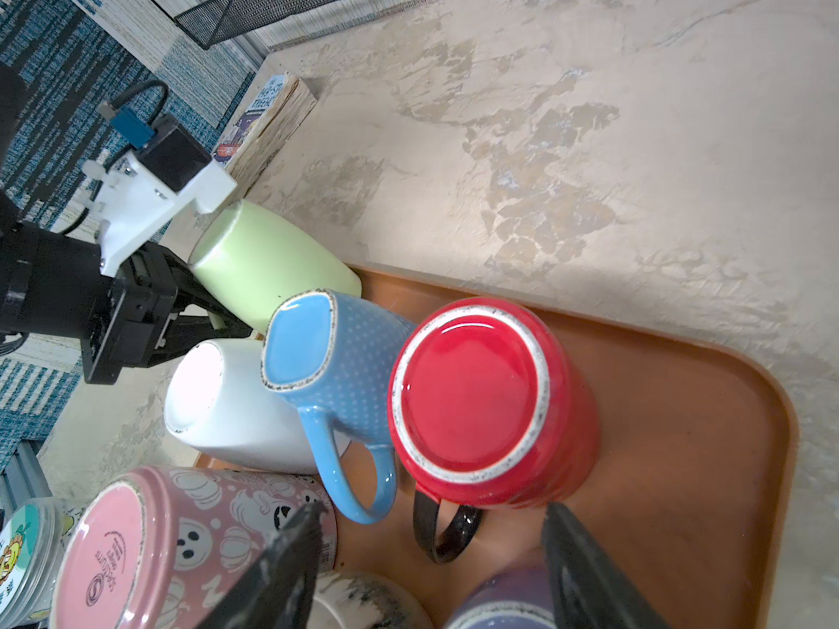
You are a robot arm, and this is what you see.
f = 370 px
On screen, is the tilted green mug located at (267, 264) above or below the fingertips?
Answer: above
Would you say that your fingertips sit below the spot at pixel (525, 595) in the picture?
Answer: no
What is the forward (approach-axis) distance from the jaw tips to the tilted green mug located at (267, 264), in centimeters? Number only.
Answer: 17.9
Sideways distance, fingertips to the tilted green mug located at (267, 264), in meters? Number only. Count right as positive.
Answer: -0.110
